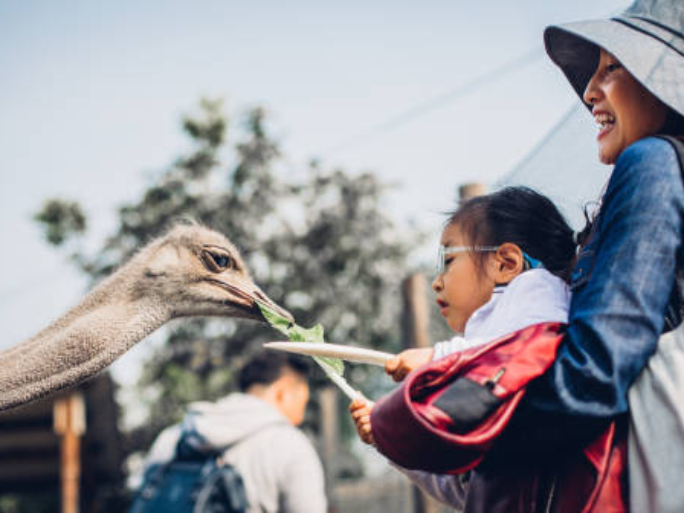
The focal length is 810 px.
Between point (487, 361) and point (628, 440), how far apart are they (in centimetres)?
31

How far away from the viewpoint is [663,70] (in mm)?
1865

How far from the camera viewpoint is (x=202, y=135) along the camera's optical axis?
1731cm

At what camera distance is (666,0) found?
1992 millimetres

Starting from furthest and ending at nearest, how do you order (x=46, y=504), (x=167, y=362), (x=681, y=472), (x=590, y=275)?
1. (x=46, y=504)
2. (x=167, y=362)
3. (x=590, y=275)
4. (x=681, y=472)

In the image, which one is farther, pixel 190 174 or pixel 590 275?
pixel 190 174

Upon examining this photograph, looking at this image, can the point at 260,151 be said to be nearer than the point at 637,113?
No

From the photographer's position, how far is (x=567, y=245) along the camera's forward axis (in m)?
2.48

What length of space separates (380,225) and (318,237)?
70.9 inches

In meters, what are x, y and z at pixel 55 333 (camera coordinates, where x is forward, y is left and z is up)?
(2.84, 1.00, -0.27)

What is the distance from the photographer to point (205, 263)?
3166 millimetres

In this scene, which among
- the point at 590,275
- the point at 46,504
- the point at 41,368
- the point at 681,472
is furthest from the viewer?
the point at 46,504

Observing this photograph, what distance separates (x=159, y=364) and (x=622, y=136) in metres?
16.2

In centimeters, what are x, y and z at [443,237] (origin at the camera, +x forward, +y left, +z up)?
(251, -32, 6)

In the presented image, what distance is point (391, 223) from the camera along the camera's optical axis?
735 inches

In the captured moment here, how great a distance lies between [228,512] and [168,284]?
124 cm

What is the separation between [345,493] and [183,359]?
720 centimetres

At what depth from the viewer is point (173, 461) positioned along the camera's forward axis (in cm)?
401

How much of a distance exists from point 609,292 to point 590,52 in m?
1.06

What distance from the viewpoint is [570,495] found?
5.25 feet

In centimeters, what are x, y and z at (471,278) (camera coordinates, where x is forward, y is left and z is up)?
(238, -38, -7)

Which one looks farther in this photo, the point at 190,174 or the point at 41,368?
the point at 190,174

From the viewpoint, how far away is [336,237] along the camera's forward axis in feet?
56.6
